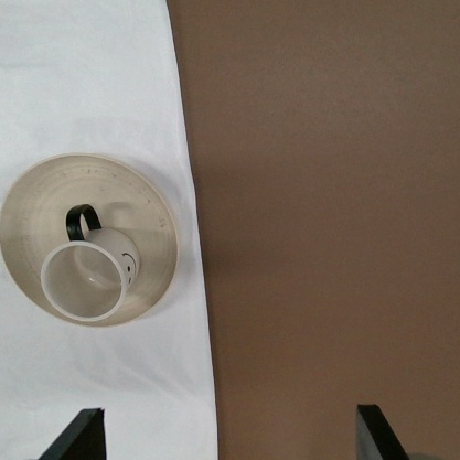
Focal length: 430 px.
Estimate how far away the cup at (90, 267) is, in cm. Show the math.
Physical size ≈ 11.6 cm
Endpoints: (66, 316), (110, 228)
Size in pixels = √((110 − 66)² + (316 − 228)²) = 98 px
Distance from the camera = focal length × physical size / size in pixels = 430 × 11.6 / 98 = 50.9 cm
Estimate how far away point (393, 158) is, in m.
0.533
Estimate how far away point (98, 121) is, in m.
0.511
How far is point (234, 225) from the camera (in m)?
0.557
